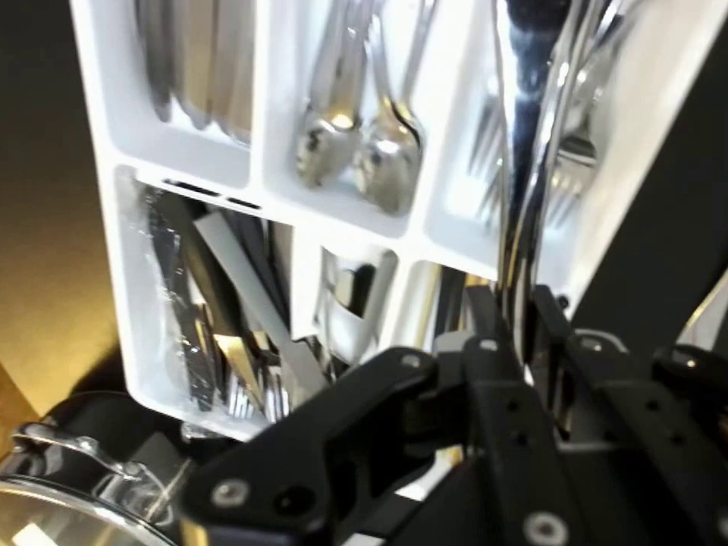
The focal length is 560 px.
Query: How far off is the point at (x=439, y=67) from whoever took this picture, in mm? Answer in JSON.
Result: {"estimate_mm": 285}
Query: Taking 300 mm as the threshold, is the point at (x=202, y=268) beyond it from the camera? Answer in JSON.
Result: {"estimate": true}
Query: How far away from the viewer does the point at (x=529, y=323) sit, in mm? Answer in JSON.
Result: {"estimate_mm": 154}
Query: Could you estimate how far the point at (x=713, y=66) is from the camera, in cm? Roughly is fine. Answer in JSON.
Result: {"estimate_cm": 26}
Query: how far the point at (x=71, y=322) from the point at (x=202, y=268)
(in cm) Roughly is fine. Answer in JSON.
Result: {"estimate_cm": 20}
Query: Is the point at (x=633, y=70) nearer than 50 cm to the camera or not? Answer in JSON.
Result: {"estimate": true}
